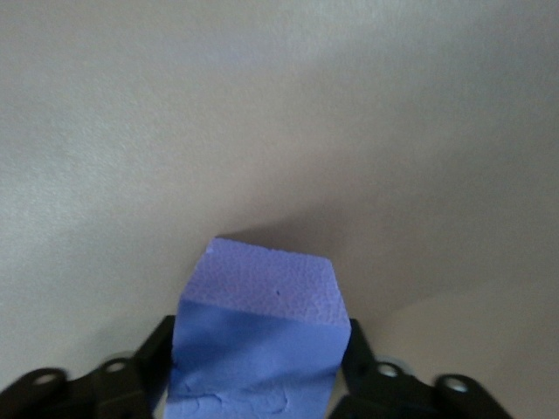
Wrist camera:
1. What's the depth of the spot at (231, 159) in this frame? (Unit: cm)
Relative to the camera, the spot at (231, 159) sits at a depth of 15.4 centimetres.
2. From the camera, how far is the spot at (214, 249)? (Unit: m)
The distance from the camera to the spot at (214, 249) is 0.150 metres.
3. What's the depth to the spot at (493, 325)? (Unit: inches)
The distance between the lens and the spot at (493, 325) is 7.0 inches.
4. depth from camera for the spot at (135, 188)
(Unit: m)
The spot at (135, 188) lies at roughly 0.158 metres from the camera.
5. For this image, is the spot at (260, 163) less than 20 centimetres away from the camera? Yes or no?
yes
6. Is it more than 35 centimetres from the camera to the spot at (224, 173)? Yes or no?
no
